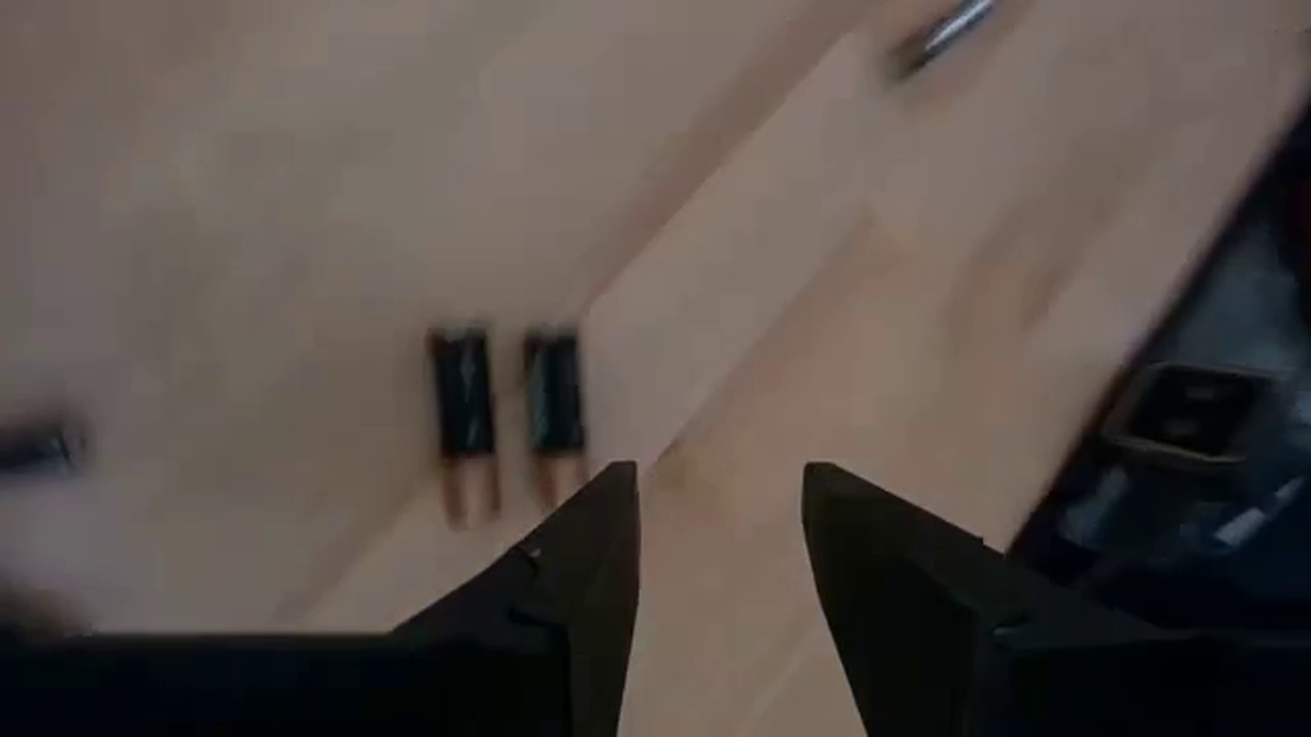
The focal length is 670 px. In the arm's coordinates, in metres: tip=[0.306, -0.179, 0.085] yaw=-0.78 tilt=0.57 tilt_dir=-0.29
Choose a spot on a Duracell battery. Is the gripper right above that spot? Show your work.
Duracell battery: pixel (457, 347)
Spot straight below the gripper: (563, 426)
Offset right in the image: about -0.025 m
Offset up in the image: about 0.021 m
Image right, in the arm's axes = (cos(yaw), sin(yaw)) = (cos(-0.78), sin(-0.78)) = (0.711, -0.703)
Image up, in the arm's axes = (-sin(yaw), cos(yaw)) = (0.703, 0.711)
Move = offset right * image right + offset up * image up = -0.025 * (0.711, -0.703) + 0.021 * (0.703, 0.711) = (-0.003, 0.033) m
New position = tip + move = (0.306, -0.179) + (-0.003, 0.033) = (0.303, -0.146) m
Length of the move = sqrt((-0.003)^2 + 0.033^2) = 0.033 m
Lined up (within 0.02 m)? 0.033 >= 0.02, so no
